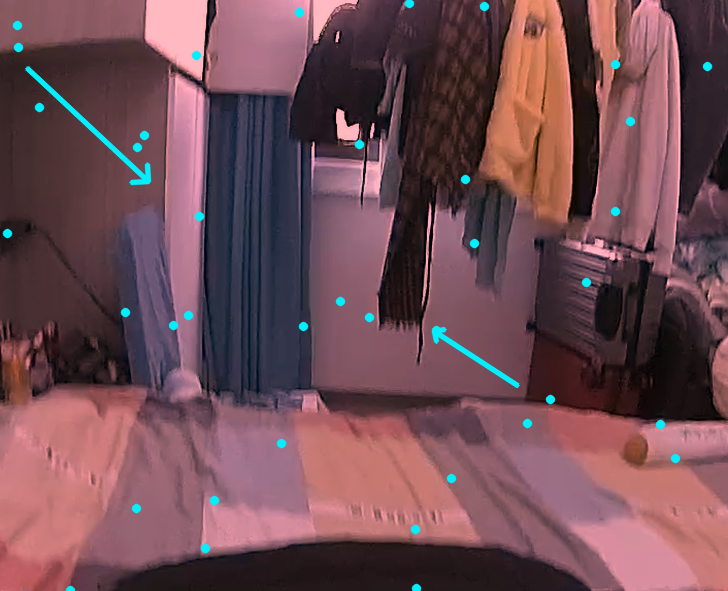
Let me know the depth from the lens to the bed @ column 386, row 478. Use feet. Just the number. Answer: 3.2
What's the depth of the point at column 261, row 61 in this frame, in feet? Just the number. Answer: 7.2
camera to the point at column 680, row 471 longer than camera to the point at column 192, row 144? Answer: No.
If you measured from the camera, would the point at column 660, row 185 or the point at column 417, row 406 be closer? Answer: point at column 660, row 185
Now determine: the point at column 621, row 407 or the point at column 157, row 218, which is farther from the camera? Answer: point at column 621, row 407
